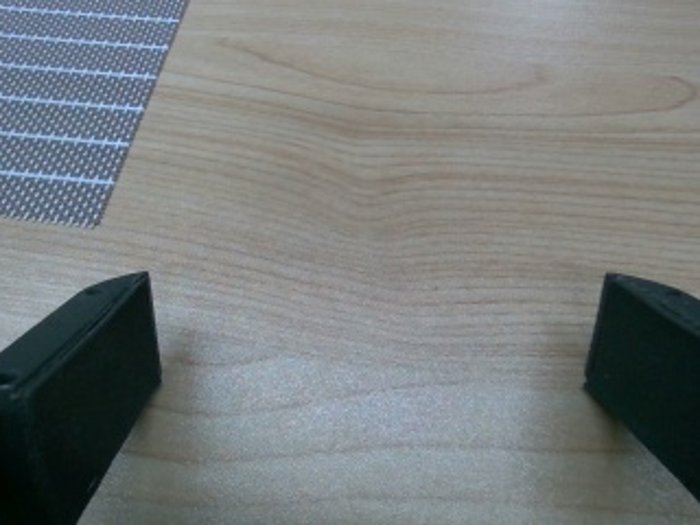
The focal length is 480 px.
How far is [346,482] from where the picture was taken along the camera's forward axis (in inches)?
3.52

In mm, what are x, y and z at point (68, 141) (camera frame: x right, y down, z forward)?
(-76, -33, 124)

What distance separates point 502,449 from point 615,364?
0.027 meters

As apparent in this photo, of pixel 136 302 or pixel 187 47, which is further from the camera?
pixel 187 47

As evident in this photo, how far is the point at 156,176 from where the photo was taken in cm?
12.0

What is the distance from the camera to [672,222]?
0.392 feet

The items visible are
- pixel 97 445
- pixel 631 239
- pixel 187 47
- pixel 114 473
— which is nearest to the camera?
pixel 97 445

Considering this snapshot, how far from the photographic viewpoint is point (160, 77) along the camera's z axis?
0.136 m

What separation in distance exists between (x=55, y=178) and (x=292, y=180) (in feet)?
0.199

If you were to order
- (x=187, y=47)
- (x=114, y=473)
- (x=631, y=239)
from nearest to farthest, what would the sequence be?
(x=114, y=473), (x=631, y=239), (x=187, y=47)

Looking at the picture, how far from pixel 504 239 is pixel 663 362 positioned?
4.8 centimetres

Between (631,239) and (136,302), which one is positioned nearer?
(136,302)

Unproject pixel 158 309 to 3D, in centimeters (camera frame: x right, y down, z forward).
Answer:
(-4.3, 1.0, 10.4)

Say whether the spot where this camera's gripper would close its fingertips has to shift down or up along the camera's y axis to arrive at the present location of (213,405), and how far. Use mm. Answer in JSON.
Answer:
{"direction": "down", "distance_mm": 20}

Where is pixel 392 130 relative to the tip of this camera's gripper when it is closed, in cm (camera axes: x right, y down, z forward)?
(0.7, -4.5, 1.7)

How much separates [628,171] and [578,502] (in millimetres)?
83

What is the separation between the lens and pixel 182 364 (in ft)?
0.322

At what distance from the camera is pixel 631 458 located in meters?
0.094

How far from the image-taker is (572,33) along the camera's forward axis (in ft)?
0.493

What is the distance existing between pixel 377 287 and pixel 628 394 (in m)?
0.052

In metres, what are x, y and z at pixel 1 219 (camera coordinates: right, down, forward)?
(-0.086, -0.010, 0.112)

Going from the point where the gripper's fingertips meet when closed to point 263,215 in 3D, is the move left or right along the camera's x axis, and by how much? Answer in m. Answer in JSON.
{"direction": "left", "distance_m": 0.026}

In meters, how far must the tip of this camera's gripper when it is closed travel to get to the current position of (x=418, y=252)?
0.016

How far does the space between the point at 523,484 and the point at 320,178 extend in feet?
0.267

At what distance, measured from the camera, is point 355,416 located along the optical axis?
95 millimetres

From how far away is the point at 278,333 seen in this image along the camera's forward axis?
102 millimetres

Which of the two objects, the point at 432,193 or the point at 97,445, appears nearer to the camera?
the point at 97,445
